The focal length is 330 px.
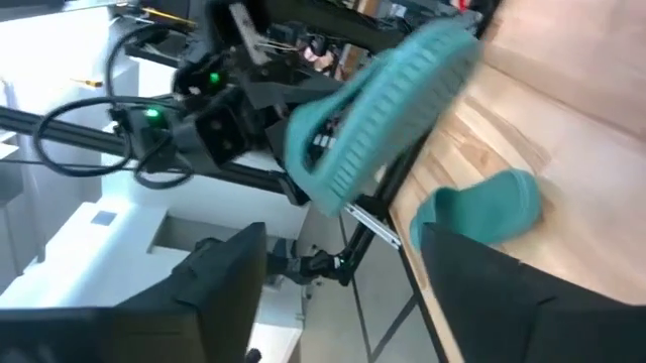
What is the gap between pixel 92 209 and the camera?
14.074 feet

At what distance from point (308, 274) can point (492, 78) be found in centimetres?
63.0

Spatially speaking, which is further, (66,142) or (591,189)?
(66,142)

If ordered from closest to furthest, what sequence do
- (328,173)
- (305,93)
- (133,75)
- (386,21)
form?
(328,173) → (305,93) → (386,21) → (133,75)

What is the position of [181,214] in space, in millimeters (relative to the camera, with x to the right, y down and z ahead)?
(-1893, 487, 4432)

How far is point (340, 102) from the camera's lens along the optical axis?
18.8cm

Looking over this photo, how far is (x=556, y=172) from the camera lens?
389mm

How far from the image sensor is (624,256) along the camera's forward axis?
0.997 feet

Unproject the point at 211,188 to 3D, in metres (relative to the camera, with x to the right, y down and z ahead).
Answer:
(-1.427, 0.127, 4.272)

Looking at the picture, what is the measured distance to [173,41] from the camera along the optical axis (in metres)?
2.063

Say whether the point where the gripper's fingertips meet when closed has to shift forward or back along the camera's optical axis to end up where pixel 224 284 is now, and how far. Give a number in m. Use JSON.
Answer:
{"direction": "back", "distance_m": 0.043}

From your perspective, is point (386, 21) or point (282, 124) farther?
point (386, 21)

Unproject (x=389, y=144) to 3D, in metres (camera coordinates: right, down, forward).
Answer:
(0.031, -0.015, 0.151)

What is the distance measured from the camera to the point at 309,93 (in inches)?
9.18

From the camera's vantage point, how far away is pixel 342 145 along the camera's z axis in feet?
0.502

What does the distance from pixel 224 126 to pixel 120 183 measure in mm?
4688

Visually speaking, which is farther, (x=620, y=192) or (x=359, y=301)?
(x=359, y=301)

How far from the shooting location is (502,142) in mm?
487

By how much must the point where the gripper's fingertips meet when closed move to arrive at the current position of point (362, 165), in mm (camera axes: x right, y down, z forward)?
(9, -24, 43)

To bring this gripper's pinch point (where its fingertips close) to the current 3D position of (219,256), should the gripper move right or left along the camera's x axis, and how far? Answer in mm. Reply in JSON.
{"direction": "left", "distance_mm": 34}

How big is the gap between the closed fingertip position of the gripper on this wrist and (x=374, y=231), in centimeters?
65.9

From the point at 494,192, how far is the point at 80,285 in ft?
14.599

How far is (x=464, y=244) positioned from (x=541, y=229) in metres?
0.382

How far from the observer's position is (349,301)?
114.21 inches

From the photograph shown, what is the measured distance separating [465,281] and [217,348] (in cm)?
5.9

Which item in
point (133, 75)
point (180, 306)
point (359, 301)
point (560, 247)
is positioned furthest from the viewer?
point (133, 75)

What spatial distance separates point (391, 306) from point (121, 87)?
3595mm
